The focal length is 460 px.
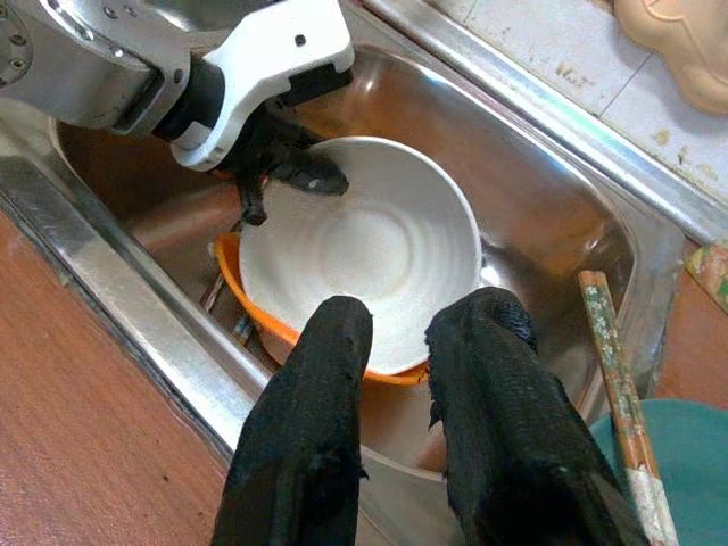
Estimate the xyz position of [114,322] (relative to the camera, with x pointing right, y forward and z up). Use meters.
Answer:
(-0.097, 0.178, -0.021)

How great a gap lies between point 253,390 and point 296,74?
0.15 m

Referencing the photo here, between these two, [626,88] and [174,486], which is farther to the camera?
[626,88]

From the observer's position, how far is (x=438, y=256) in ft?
1.13

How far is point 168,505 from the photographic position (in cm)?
14.5

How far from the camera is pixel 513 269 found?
482mm

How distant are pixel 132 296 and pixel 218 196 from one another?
0.27 m

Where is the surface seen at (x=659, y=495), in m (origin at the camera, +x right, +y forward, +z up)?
(0.108, 0.166, -0.082)

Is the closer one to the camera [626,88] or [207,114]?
[207,114]

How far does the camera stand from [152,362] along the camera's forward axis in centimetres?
17.1

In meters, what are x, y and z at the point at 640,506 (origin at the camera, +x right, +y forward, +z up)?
(0.100, 0.163, -0.085)

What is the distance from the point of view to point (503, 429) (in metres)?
0.06

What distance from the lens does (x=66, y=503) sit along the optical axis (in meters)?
0.14

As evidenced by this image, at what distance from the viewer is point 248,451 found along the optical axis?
0.06 metres

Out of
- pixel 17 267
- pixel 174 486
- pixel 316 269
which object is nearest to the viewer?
pixel 174 486

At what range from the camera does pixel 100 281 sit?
0.19m

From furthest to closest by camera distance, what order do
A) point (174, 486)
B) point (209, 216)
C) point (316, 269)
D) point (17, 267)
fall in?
point (209, 216), point (316, 269), point (17, 267), point (174, 486)

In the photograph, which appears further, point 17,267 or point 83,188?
point 83,188

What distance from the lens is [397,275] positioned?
0.36m

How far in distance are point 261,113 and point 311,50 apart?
0.04 m

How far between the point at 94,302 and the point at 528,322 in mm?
167

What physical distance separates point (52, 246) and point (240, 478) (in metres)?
0.17

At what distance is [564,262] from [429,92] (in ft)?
0.72
